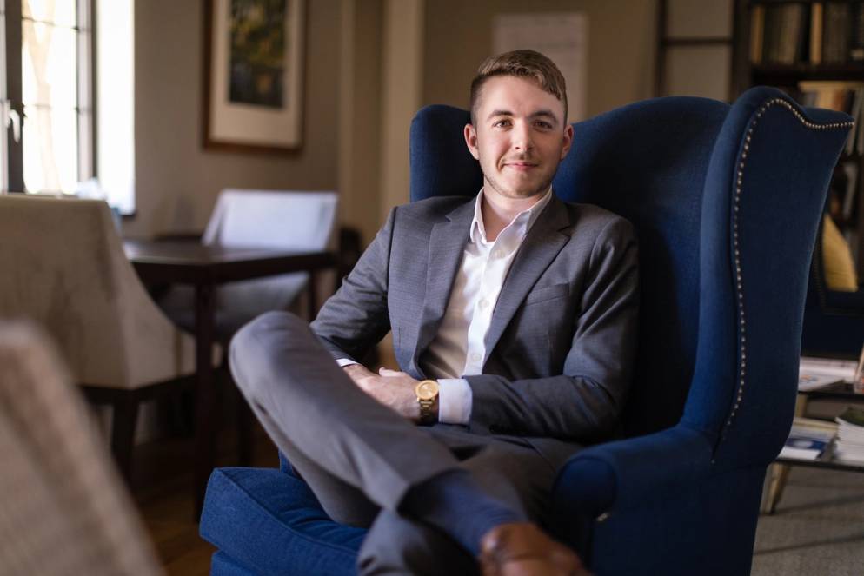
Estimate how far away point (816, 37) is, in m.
4.910
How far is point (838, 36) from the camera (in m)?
4.875
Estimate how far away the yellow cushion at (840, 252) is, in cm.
409.0
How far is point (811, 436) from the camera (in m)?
2.396
